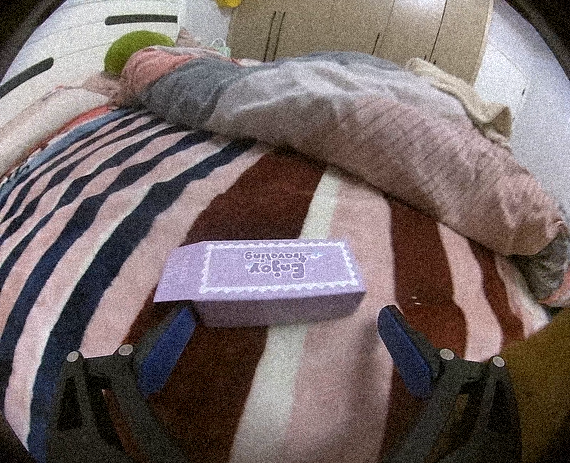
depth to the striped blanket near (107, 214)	6 inches
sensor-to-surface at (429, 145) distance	8 inches
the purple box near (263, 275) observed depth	4 inches
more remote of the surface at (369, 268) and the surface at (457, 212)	The surface at (457, 212)
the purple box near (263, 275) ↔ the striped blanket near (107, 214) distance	6 inches
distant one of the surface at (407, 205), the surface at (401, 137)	The surface at (407, 205)
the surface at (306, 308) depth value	4 inches
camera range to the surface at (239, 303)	4 inches
